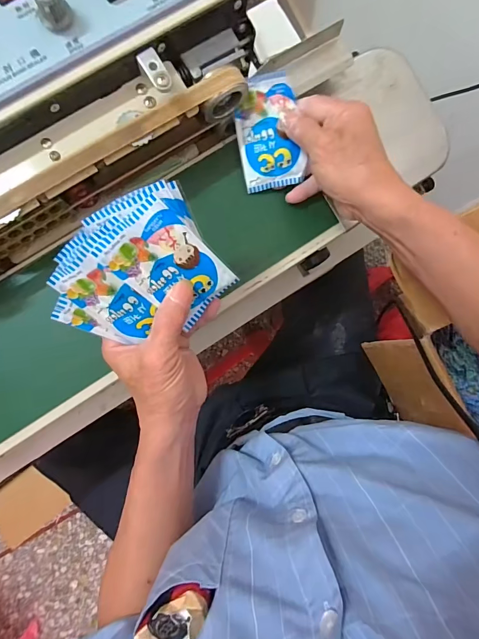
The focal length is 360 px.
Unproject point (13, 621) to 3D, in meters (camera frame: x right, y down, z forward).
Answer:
(-0.725, 0.970, 1.158)

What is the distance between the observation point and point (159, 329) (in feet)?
0.93

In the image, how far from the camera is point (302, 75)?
379mm

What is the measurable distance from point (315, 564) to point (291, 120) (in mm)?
358

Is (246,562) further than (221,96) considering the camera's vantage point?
No

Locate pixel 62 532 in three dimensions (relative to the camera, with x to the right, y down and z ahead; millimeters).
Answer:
(-581, 696, 1181)

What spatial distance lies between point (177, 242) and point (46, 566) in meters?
1.38

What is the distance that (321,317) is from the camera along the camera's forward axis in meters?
0.60

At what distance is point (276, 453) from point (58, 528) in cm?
117.6

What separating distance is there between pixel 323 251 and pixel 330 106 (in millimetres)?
169

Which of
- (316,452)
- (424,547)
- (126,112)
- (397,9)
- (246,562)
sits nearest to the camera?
(424,547)

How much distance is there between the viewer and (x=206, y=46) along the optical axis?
0.32m

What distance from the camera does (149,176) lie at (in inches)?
15.11

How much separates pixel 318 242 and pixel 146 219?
21.5cm

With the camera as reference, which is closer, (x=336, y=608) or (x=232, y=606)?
(x=336, y=608)

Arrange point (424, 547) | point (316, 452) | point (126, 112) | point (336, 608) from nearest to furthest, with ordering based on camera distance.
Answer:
point (336, 608) < point (424, 547) < point (126, 112) < point (316, 452)

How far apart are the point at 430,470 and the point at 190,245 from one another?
24.6cm

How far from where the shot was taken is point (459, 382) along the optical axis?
60.2 cm

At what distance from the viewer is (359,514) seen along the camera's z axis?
0.809 ft

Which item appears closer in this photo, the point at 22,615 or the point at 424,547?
the point at 424,547

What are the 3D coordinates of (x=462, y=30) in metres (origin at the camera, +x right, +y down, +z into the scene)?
(0.541, -0.699, 0.873)

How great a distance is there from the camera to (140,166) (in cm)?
36.0

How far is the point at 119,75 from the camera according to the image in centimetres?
30.4
